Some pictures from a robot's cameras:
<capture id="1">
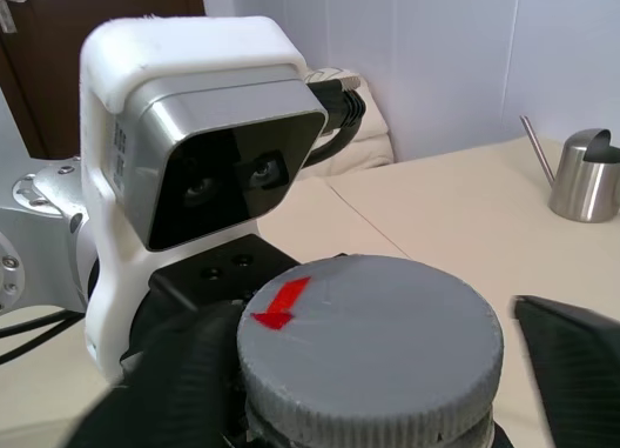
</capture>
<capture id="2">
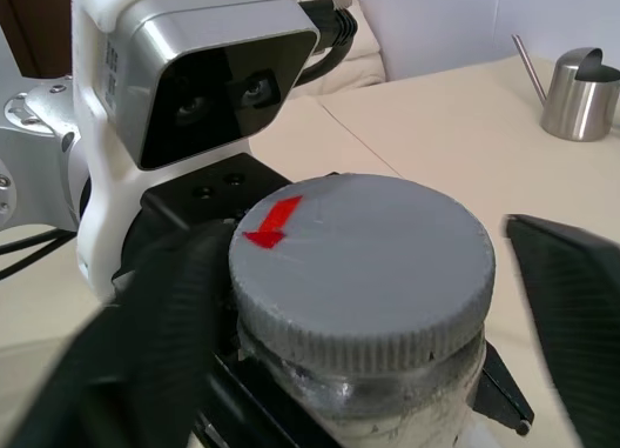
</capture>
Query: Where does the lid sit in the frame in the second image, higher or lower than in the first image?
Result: higher
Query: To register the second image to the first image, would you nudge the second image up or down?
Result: down
